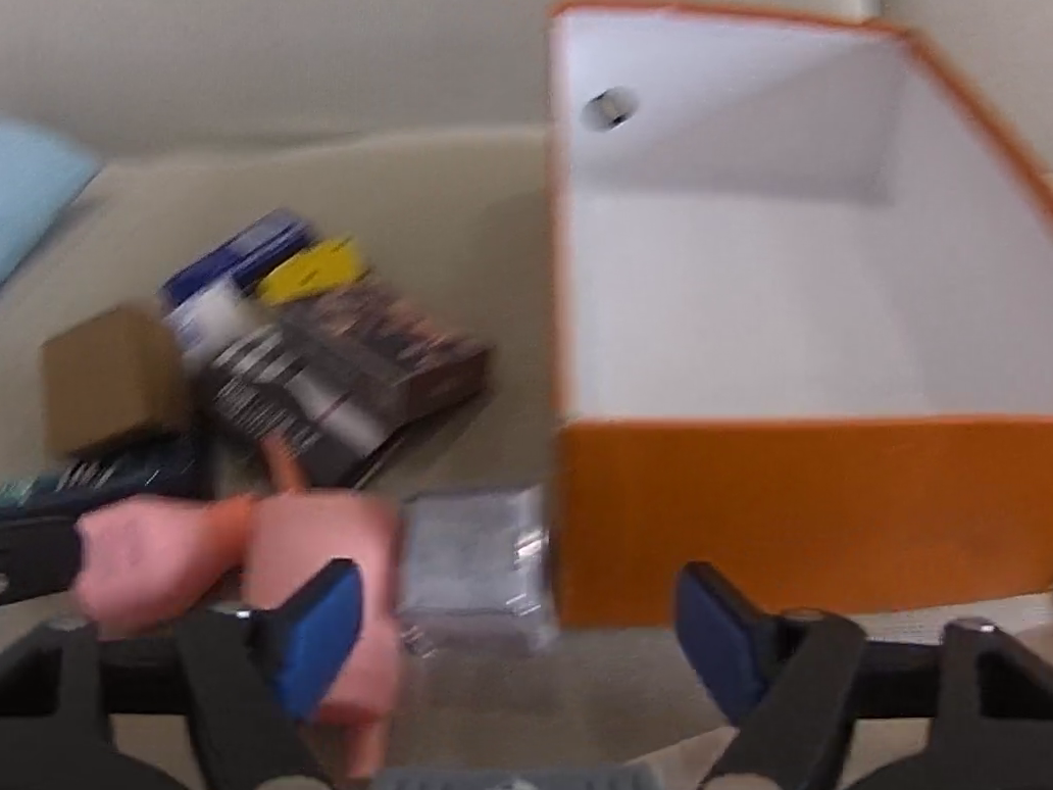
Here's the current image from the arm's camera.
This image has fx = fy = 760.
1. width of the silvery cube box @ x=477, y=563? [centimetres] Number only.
4.6
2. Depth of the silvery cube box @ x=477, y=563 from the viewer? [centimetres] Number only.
22.6
